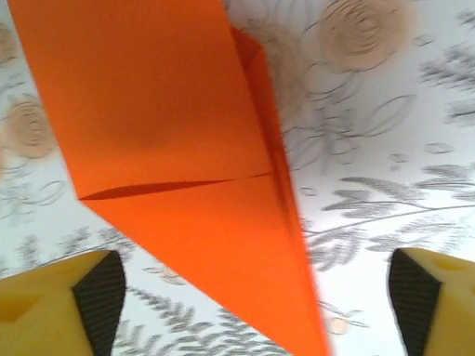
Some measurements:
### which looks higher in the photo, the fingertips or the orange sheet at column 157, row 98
In the photo, the orange sheet at column 157, row 98 appears higher than the fingertips.

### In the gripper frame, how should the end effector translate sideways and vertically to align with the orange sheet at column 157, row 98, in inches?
The alignment correction needed for the orange sheet at column 157, row 98 in gripper coordinates is 1.4 inches to the left and 1.0 inches up.

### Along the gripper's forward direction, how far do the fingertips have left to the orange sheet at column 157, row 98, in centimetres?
Depth-wise, along the approach, the orange sheet at column 157, row 98 lies in front of the fingers by 5.9 centimetres.

